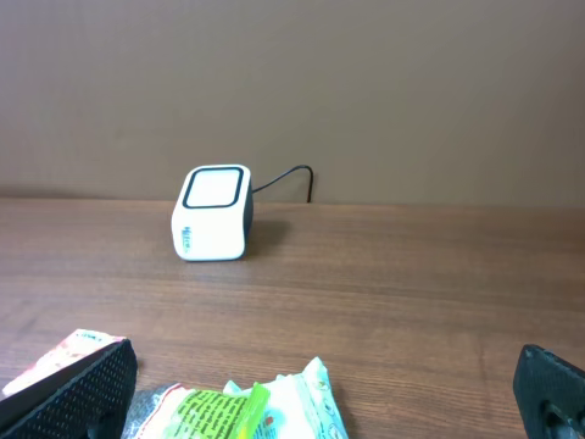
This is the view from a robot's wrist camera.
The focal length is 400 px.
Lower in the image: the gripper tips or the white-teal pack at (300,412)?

the white-teal pack at (300,412)

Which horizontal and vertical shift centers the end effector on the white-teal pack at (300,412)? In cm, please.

1.7 to the left, 15.0 down

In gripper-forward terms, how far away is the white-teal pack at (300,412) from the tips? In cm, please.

10.8

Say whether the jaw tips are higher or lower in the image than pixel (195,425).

higher

